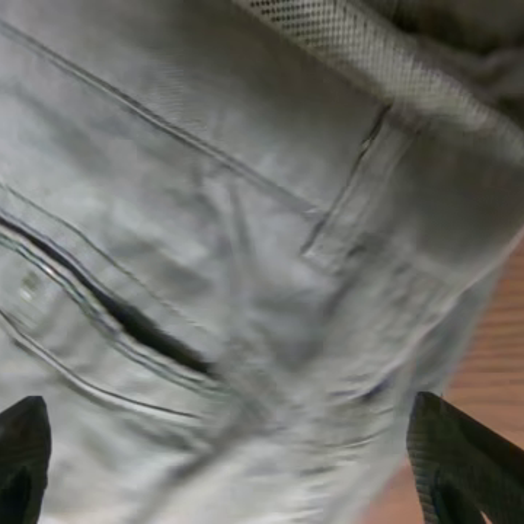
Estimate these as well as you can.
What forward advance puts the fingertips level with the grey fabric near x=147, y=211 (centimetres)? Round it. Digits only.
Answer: 9
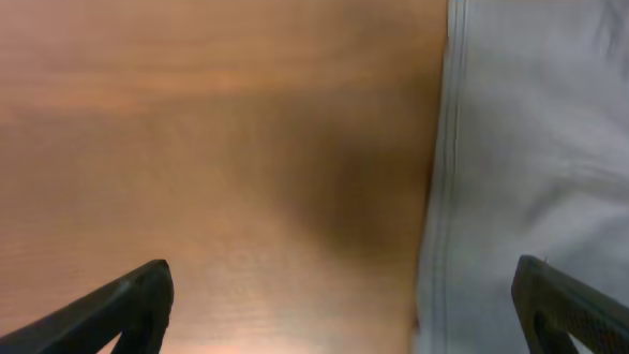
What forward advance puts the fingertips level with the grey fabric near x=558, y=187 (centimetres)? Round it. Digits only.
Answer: 13
